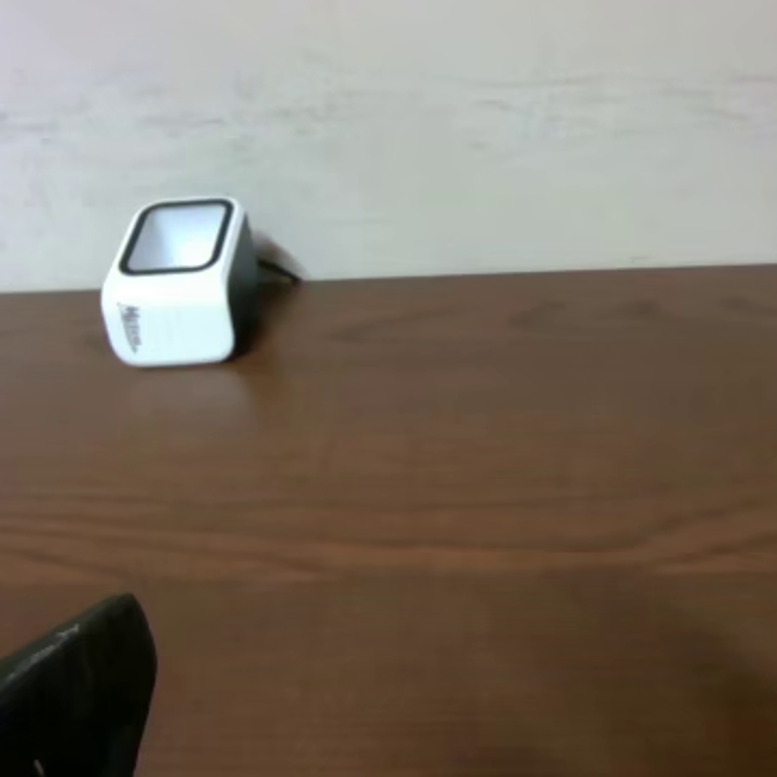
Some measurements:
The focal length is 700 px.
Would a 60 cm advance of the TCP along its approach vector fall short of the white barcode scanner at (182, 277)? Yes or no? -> no
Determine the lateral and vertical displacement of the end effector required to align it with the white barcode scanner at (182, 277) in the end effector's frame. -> 21.1 cm left / 5.8 cm down
